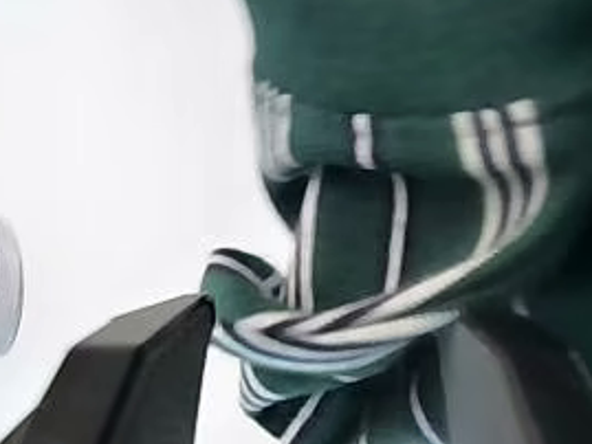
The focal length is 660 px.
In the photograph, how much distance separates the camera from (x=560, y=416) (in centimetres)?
6.4

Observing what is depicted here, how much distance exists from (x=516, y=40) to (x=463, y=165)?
0.060ft

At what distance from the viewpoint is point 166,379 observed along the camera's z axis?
0.08m

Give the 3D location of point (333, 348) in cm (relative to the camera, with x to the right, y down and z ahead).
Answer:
(0.6, 2.0, 10.3)

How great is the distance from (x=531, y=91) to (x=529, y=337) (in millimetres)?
34

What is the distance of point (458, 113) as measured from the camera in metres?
0.09

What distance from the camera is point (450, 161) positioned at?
0.318 feet

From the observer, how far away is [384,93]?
0.322ft

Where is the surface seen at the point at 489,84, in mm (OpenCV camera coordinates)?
(26, -19, 91)

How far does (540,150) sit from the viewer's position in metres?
0.09

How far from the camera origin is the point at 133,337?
79 millimetres

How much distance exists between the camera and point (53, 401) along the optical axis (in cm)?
6.7

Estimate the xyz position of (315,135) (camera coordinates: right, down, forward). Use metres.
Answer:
(0.003, -0.014, 0.106)

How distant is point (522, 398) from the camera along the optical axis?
66 millimetres
